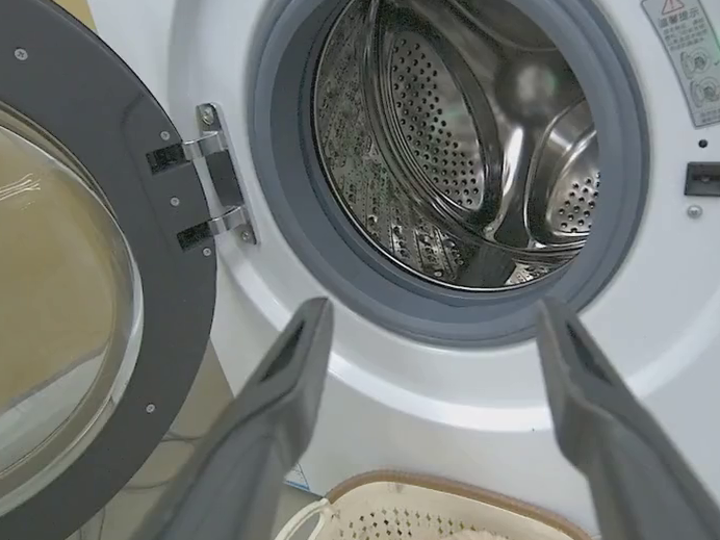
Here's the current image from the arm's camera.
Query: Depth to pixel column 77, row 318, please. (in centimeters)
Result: 44.0cm
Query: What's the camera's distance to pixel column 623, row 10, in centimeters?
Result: 27.8cm
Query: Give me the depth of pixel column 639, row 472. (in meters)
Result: 0.068m
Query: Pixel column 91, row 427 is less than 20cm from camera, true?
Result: no
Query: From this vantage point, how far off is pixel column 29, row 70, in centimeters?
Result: 37.5cm
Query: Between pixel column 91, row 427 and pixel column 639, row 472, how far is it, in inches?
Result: 19.2in
